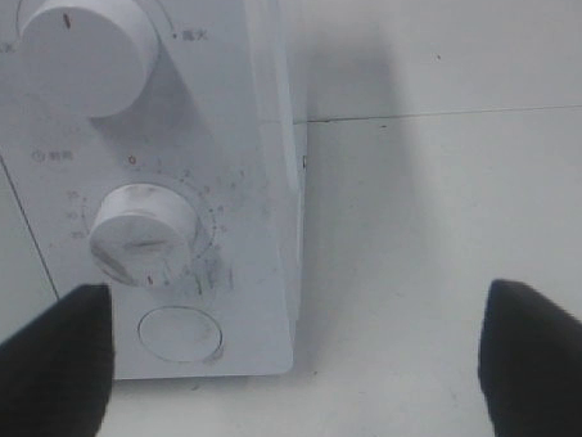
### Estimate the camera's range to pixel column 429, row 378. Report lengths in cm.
Depth: 30.8 cm.

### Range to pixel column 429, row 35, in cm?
Its depth is about 60.8 cm.

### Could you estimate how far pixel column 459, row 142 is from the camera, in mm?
Pixel column 459, row 142 sits about 461 mm away.

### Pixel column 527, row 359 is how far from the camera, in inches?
Depth: 4.1 in.

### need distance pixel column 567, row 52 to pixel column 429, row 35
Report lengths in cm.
roughly 12.4 cm

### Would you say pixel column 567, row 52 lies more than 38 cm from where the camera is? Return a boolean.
true

